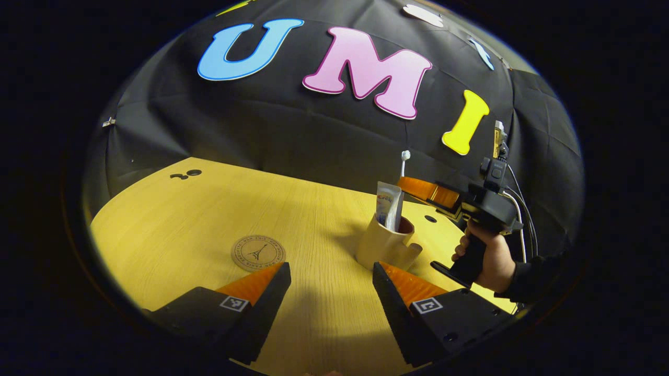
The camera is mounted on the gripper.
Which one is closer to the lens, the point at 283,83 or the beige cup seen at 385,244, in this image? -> The beige cup seen at 385,244
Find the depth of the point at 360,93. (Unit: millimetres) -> 392 mm
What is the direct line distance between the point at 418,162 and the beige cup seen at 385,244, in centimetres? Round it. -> 43 cm
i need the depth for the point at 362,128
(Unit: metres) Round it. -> 0.46 m
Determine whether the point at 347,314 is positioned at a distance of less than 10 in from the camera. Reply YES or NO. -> YES
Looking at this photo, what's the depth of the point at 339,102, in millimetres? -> 409 mm
